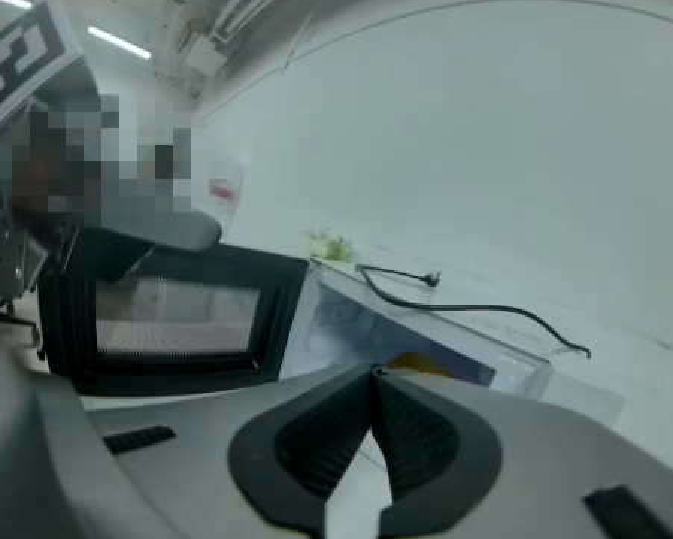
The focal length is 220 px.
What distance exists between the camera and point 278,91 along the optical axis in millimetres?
1340

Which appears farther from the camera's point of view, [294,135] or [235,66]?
[235,66]

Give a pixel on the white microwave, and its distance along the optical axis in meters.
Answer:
(340, 315), 0.509 meters

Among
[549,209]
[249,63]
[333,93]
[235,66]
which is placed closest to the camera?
[549,209]

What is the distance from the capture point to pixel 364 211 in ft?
2.395

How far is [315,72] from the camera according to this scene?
1.077 meters

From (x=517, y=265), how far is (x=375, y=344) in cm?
41.2

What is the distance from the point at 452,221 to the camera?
0.535m

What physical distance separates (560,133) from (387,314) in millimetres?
641

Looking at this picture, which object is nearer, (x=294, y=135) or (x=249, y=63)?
(x=294, y=135)

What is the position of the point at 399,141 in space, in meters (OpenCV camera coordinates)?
(0.203, -0.433, 0.666)

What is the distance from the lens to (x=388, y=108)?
0.708m

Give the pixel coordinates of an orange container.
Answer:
(417, 365)

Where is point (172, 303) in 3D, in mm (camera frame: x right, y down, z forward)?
(-217, 47, 272)

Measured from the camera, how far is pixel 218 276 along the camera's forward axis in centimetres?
29.5

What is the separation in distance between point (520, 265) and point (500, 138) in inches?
13.99

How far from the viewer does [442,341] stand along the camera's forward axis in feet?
0.790

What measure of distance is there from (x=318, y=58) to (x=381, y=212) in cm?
123.6

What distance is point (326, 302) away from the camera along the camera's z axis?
1.426 feet
